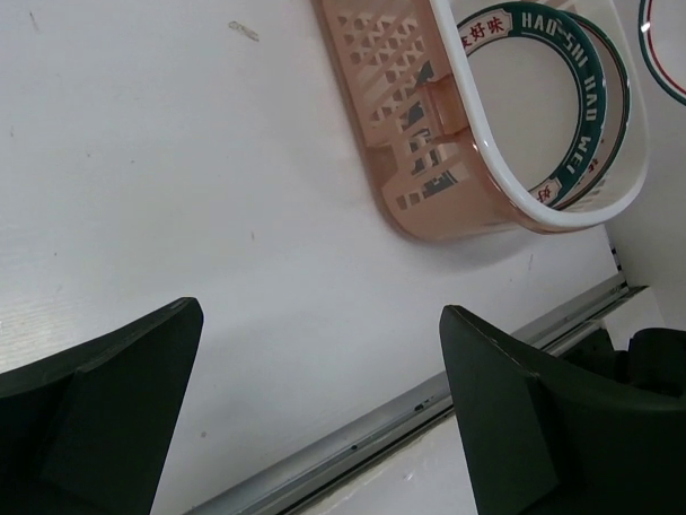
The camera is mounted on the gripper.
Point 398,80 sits 38.7 cm from the camera.
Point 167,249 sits 34.0 cm from the camera.
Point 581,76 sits 35.7 cm from the camera.
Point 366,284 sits 43.8 cm from the camera.
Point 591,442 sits 6.1 cm from the camera.
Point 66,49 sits 33.0 cm from the camera.
